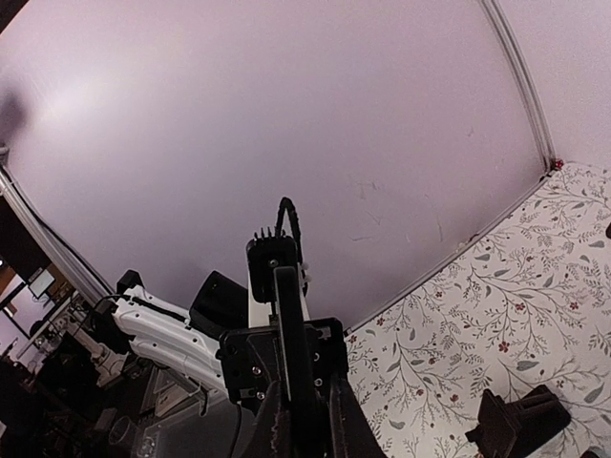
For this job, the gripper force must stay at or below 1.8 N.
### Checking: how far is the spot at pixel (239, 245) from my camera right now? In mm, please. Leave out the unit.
606

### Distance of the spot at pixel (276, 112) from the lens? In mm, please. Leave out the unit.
539

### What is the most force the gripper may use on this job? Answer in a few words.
1.8 N

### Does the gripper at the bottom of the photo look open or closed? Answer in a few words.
It looks closed

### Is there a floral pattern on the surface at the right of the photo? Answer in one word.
Yes

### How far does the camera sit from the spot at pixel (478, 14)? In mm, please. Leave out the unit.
520

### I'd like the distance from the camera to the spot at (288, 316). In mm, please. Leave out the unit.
99

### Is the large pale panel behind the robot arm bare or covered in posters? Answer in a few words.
Bare, with a few marks

